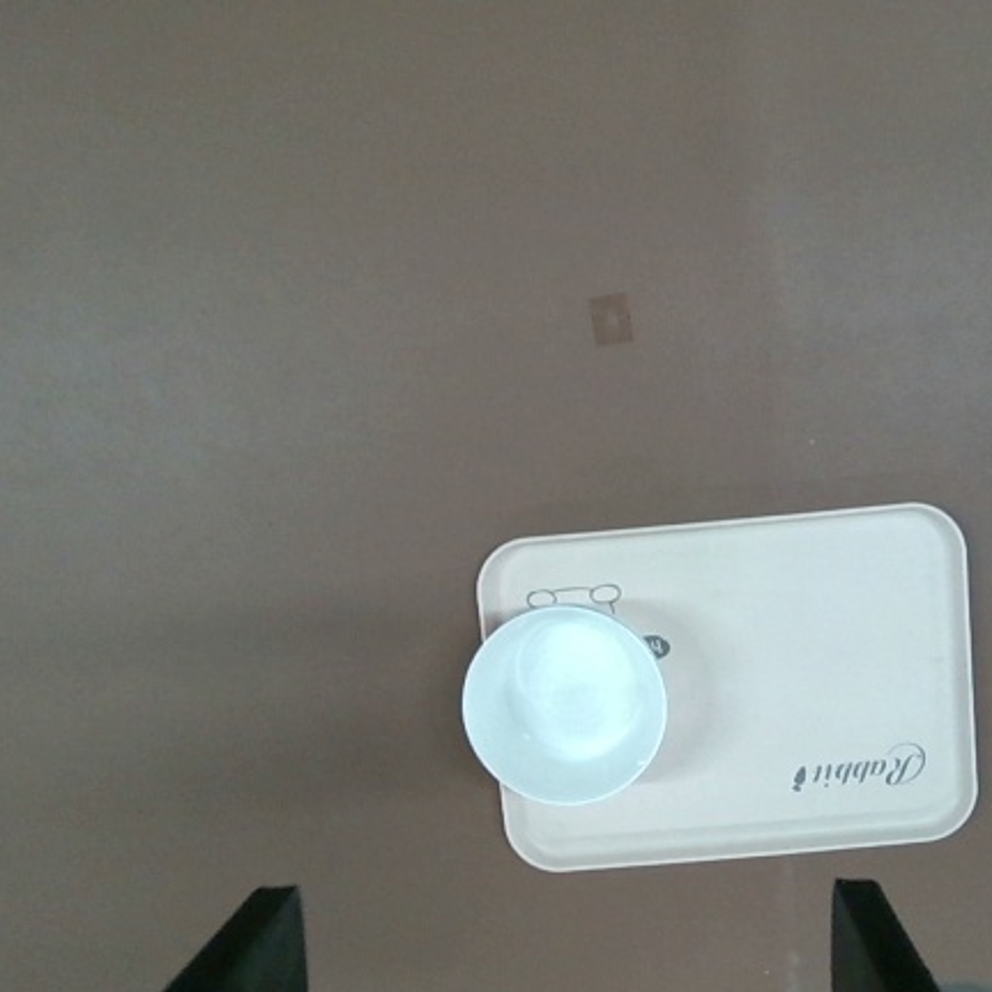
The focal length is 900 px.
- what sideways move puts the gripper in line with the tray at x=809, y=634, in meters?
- Roughly 0.124 m right.
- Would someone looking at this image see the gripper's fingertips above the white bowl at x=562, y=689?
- No.
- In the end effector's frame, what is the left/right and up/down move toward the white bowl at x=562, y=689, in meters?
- It's 0.032 m left and 0.052 m down.
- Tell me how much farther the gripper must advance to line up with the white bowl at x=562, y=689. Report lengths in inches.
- Something like 15.5 in.
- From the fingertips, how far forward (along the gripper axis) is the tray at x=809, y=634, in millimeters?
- That'd be 403 mm.
